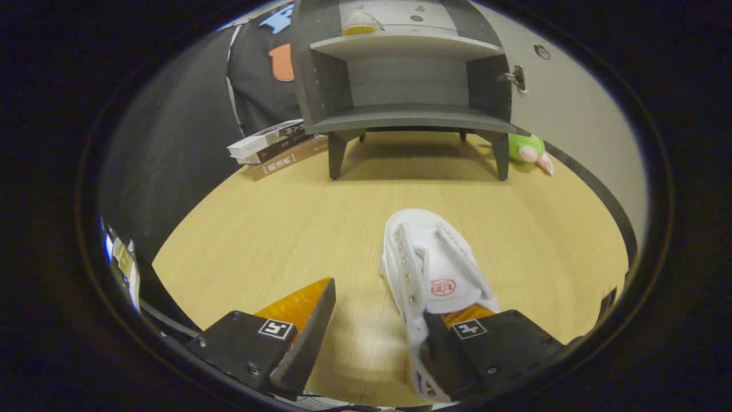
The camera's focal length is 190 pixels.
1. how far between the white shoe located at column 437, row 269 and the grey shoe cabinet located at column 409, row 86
51.2 cm
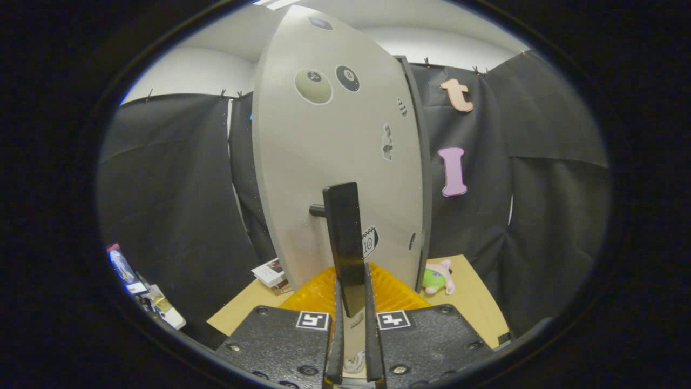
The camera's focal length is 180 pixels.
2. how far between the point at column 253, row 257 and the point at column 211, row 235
35.8 cm
